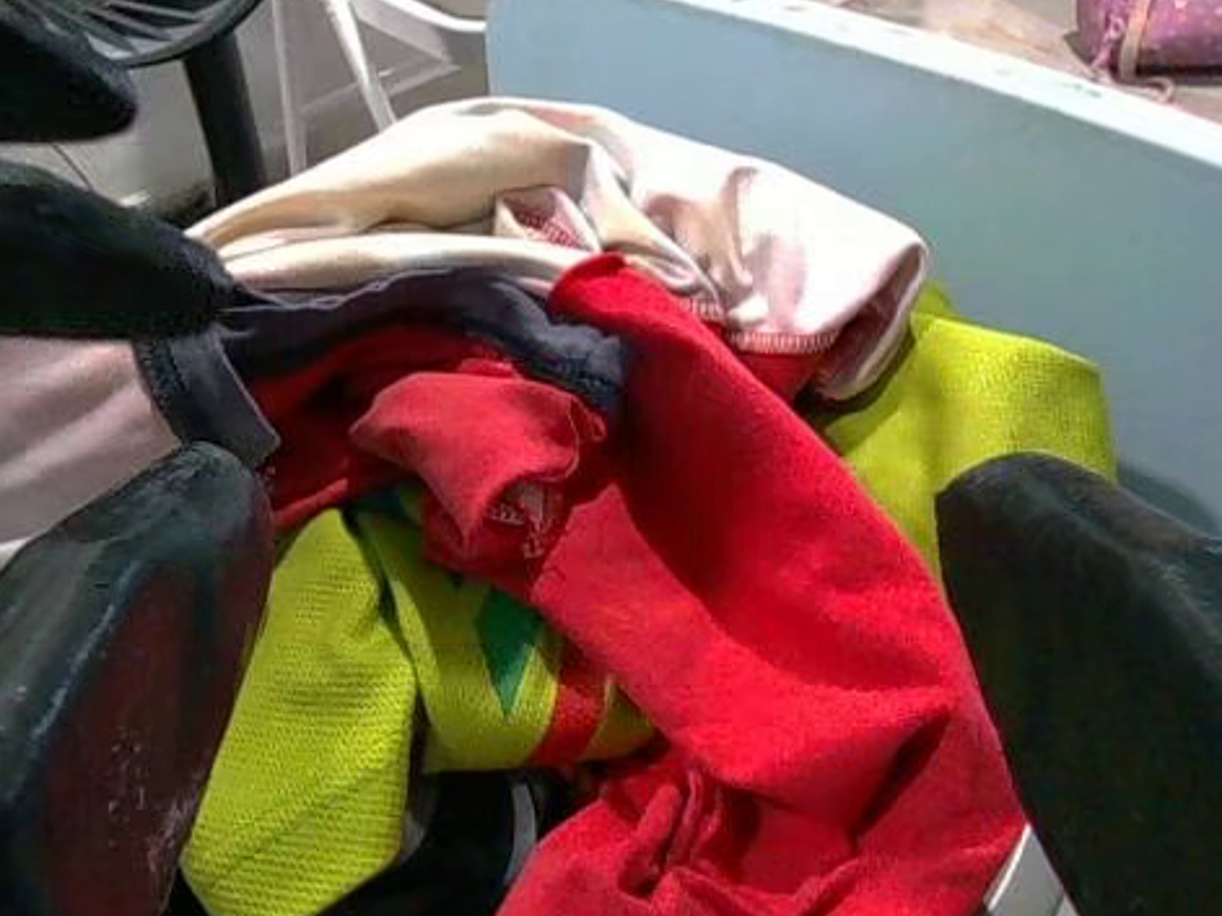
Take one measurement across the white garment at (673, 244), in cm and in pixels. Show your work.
Real size: about 18.8 cm
Edge pixels: (299, 174), (916, 291)
Size in the image = sqrt((916 - 299)^2 + (291 - 174)^2) = 628 px
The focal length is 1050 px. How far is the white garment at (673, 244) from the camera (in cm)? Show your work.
Depth = focal length * real size / size in the image = 1050 * 18.8 / 628 = 31.4 cm
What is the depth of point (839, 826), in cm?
23.4
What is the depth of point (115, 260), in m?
0.162
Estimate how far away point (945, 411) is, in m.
0.306
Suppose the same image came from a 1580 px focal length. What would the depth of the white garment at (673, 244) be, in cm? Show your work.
Depth = focal length * real size / size in the image = 1580 * 18.8 / 628 = 47.3 cm
